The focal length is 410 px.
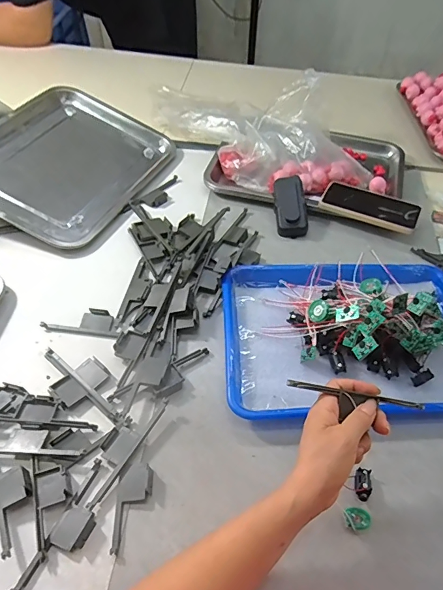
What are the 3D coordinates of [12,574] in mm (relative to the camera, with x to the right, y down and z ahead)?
(-197, 263, 366)

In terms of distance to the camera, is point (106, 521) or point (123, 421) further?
point (123, 421)

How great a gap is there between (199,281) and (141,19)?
42.31 inches

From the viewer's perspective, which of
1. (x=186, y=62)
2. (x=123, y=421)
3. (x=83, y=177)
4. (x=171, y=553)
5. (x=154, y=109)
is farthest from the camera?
(x=186, y=62)

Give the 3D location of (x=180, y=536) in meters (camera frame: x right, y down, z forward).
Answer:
(-0.042, 0.245, 0.388)

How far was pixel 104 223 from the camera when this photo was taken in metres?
0.73

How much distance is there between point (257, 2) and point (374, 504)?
2.55m

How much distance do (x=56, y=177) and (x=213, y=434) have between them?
1.818 feet

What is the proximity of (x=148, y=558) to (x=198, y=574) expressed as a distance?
0.09 meters

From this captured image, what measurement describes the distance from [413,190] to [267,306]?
0.44 metres

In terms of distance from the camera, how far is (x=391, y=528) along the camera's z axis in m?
0.39

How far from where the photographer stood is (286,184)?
0.74m

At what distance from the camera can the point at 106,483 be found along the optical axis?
0.42 metres

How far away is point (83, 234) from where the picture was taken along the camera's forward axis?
715 millimetres

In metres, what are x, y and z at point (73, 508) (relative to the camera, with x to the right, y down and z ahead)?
(-0.152, 0.219, 0.406)

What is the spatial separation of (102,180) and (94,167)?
0.04m

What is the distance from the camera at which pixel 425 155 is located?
35.36 inches

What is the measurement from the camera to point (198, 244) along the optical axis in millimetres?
665

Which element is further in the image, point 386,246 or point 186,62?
point 186,62

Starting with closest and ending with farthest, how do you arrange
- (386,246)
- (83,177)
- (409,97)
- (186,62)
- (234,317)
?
(234,317)
(386,246)
(83,177)
(409,97)
(186,62)

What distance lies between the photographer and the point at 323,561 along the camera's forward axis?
36.2 centimetres

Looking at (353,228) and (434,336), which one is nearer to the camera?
(434,336)

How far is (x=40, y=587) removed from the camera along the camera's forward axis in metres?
0.36
